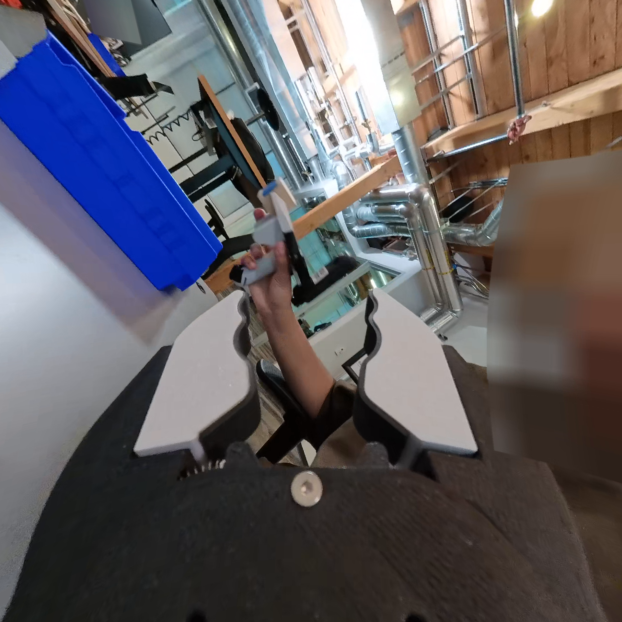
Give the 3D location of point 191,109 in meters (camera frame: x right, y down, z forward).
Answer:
(-0.715, -1.204, 1.563)

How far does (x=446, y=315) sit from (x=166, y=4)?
753.1 centimetres

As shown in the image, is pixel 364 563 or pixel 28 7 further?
pixel 28 7

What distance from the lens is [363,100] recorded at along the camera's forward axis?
264.0cm

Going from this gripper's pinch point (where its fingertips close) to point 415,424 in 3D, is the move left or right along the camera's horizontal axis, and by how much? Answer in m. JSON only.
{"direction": "right", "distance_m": 0.028}

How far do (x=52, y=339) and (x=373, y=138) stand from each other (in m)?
3.308

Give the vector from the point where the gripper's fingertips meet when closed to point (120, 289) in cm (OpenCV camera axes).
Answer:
(-21.3, -1.5, 15.0)

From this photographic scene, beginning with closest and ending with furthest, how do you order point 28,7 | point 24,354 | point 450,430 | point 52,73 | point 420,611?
point 420,611 < point 450,430 < point 24,354 < point 52,73 < point 28,7

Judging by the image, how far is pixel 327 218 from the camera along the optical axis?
3.043 m

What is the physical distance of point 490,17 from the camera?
81.85 inches

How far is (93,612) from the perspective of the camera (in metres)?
0.037

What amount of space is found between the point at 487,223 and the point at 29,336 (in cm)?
285.0

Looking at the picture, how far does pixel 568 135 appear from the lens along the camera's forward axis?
2088 mm

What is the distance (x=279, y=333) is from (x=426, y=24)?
3.541 meters

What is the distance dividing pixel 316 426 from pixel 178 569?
0.464 m

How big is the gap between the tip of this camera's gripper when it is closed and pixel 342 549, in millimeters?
113

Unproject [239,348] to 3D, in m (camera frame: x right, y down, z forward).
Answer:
(-0.025, 0.013, 0.091)

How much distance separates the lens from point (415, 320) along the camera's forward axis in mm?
103

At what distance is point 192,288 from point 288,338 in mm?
253

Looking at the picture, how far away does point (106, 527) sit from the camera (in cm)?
4.8

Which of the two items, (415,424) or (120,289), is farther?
(120,289)

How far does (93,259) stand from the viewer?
0.926ft

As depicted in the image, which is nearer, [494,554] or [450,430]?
[494,554]

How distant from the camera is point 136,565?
0.041 metres

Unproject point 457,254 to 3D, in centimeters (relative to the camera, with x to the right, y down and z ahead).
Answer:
(196.3, -75.5, 348.7)

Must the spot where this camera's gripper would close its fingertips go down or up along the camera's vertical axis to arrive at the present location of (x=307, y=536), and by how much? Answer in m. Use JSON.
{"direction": "down", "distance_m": 0.047}

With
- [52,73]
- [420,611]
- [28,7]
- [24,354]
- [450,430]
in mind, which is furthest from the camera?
[28,7]
